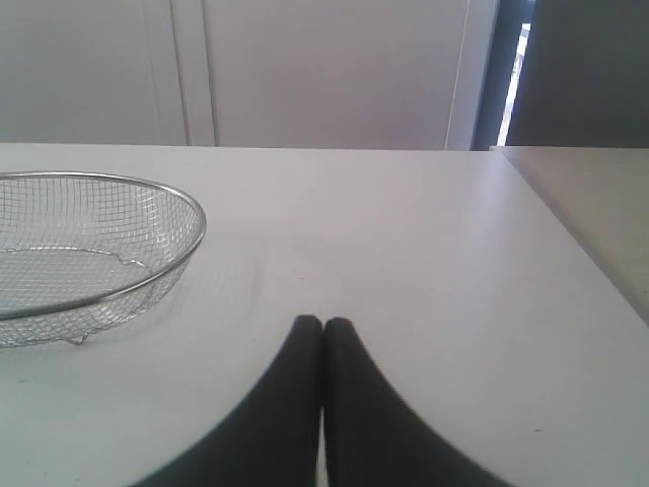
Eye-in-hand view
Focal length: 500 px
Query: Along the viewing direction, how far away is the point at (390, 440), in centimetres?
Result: About 6.9 centimetres.
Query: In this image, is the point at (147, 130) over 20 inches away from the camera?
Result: Yes.
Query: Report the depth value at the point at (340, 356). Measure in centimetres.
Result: About 9.6 centimetres.
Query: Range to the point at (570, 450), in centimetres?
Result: About 30.5 centimetres.
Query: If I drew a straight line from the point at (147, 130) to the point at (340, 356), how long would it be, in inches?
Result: About 40.5 inches.
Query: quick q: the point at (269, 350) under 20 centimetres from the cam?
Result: No.
